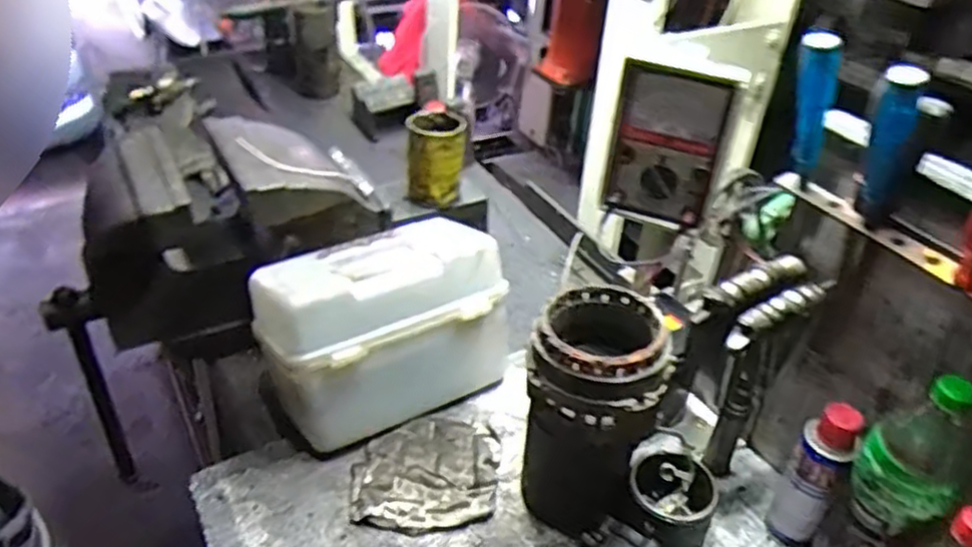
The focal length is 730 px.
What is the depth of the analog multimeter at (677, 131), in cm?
75.7
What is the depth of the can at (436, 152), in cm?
102.3
